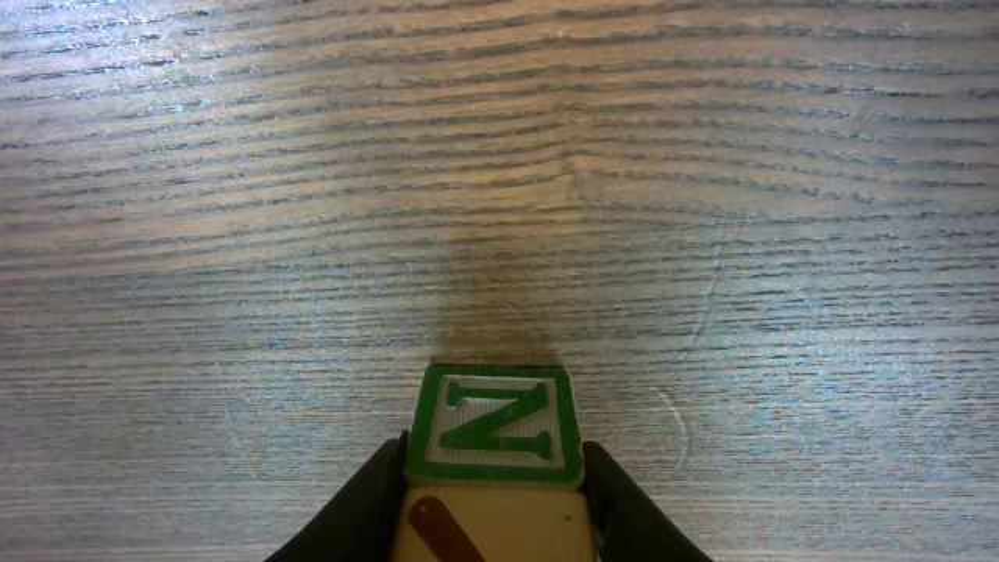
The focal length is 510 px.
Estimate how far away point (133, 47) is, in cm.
7.9
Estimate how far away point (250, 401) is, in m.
0.113
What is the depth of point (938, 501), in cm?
12.1
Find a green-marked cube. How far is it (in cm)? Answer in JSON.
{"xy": [494, 437], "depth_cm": 8.5}
